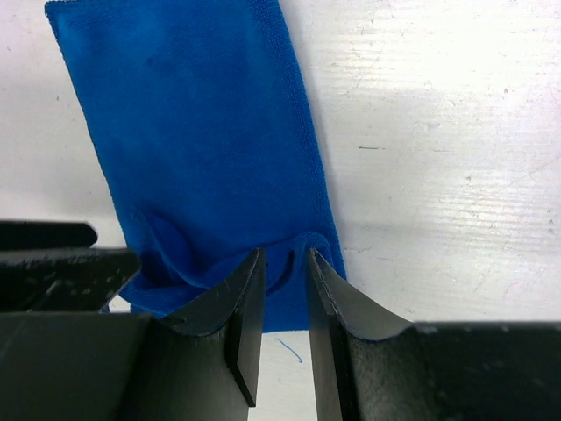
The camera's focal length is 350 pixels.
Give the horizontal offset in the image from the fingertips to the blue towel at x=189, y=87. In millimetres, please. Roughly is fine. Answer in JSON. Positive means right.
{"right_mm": -53}
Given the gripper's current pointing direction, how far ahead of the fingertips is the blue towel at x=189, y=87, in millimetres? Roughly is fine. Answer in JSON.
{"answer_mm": 95}
